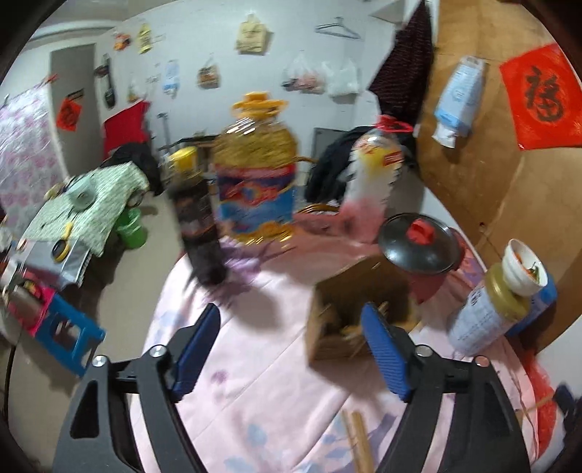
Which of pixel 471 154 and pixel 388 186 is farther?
pixel 471 154

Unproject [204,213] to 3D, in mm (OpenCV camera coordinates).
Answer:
(-137, -54, 328)

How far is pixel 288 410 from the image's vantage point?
278mm

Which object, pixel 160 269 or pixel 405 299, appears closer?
pixel 405 299

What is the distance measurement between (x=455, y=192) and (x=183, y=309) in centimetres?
99.2

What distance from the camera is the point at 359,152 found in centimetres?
39.2

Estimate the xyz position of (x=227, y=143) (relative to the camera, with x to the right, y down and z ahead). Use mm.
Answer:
(-114, -183, 350)

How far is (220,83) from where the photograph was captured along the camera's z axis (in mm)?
1728

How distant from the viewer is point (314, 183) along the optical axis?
1133 mm

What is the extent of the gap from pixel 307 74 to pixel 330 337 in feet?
7.46

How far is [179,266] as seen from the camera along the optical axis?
460 millimetres

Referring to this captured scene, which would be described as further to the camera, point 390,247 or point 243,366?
point 390,247

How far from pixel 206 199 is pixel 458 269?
23.10 inches

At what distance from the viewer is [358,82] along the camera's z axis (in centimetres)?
171.3

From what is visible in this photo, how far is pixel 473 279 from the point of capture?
46.6 centimetres

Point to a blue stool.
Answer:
(65, 335)

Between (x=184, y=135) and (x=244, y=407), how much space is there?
2.62 meters

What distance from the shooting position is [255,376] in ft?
1.03
